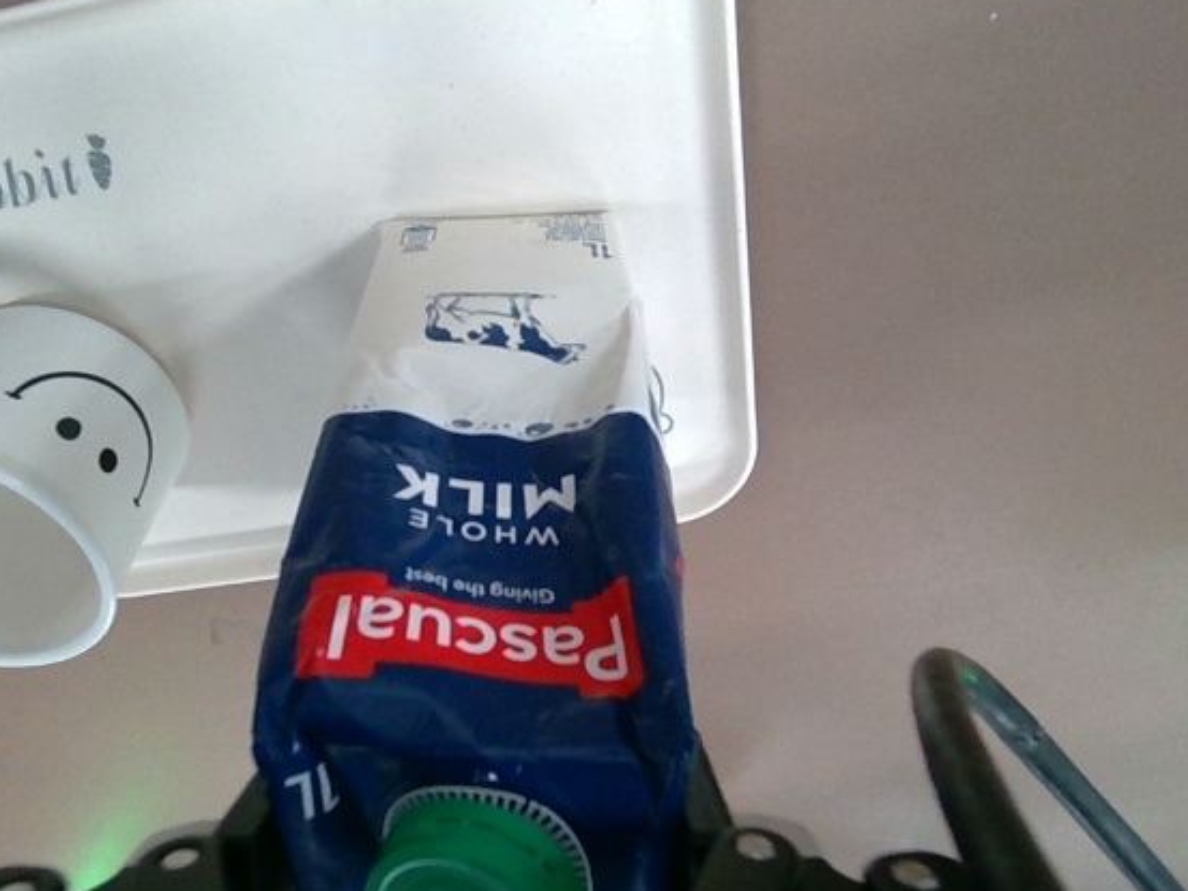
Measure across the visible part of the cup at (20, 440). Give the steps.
Real span: about 11.9 cm
Opposite edges: (20, 305), (20, 664)
Span in pixels = 664 - 305 = 359 px
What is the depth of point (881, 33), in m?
0.237
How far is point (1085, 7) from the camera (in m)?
0.232
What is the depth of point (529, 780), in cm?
12.4
